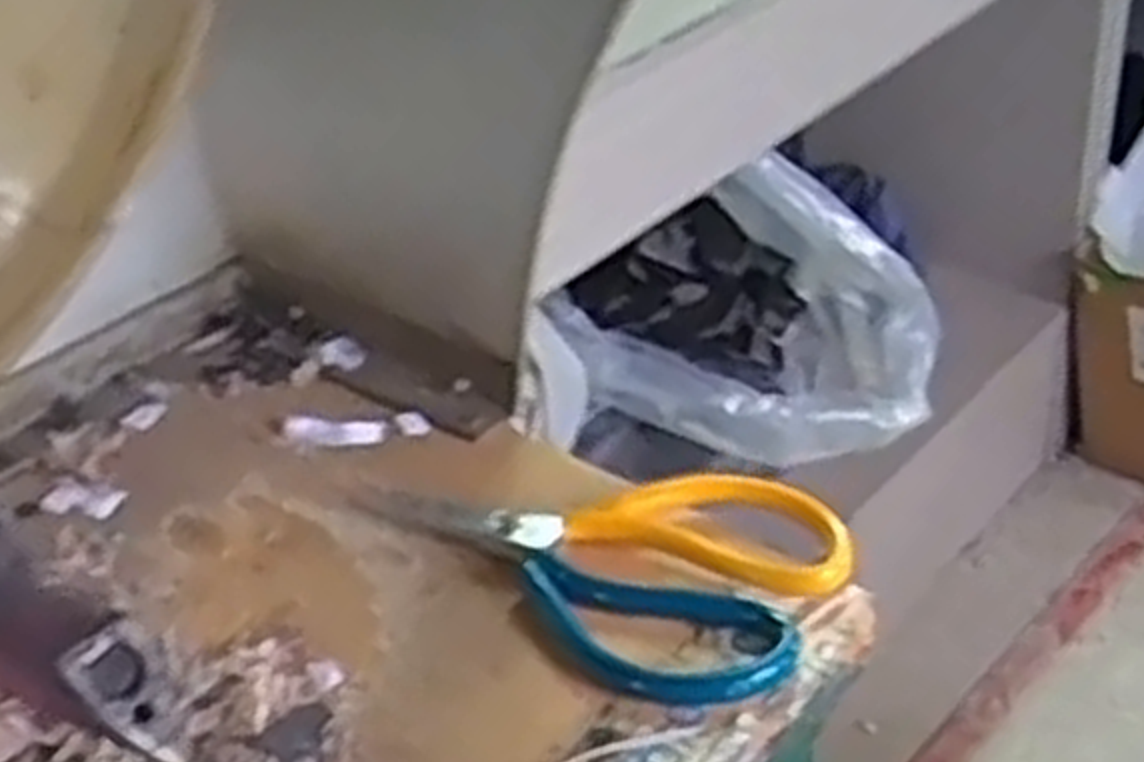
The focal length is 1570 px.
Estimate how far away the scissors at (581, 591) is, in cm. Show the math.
Edge pixels: (394, 524), (813, 498)
Physical span across the line of sight: about 15.1 cm
Apparent span = sqrt((813 - 394)^2 + (524 - 498)^2) = 420 px
Depth = focal length * physical span / apparent span = 1570 * 15.1 / 420 = 56.4 cm
